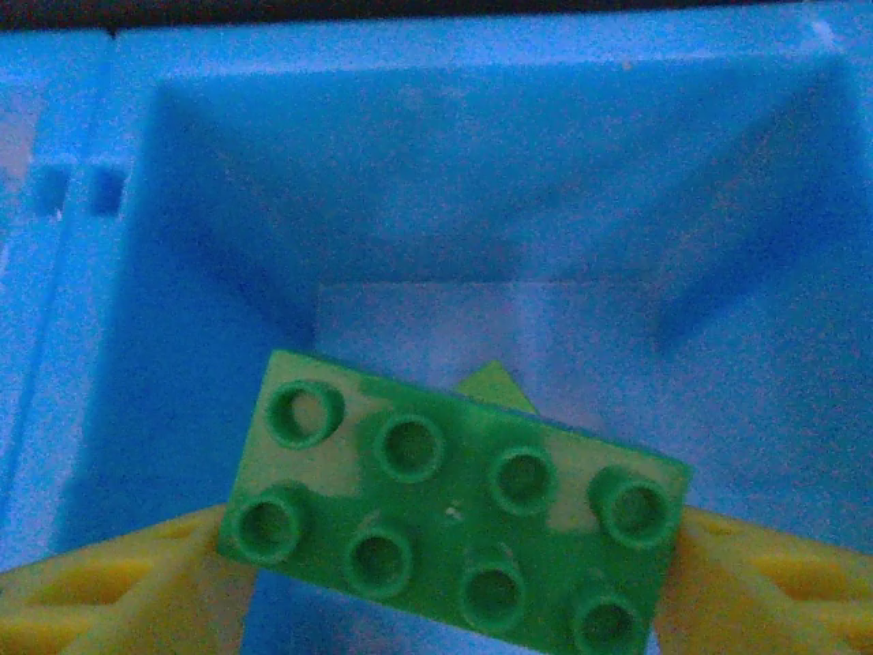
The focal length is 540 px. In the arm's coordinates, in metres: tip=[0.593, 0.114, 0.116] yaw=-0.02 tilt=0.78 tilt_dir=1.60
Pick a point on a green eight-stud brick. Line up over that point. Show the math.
Green eight-stud brick: at (457, 526)
Where the gripper would land: (446, 531)
Offset right in the picture ≈ 0.002 m
Offset up in the picture ≈ 0.001 m
Picture right, in the arm's axes = (cos(yaw), sin(yaw)) = (cos(-0.02), sin(-0.02)) = (1.000, -0.020)
Picture up, in the arm's axes = (-sin(yaw), cos(yaw)) = (0.020, 1.000)
Move = offset right · picture right + offset up · picture up = 0.002 · (1.000, -0.020) + 0.001 · (0.020, 1.000) = (0.002, 0.001) m
Target = tip + move = (0.593, 0.114) + (0.002, 0.001) = (0.595, 0.115) m
Length of the move = √(0.002² + 0.001²) = 0.002 m
Lined up already (within 0.02 m)? 0.002 < 0.02, so yes
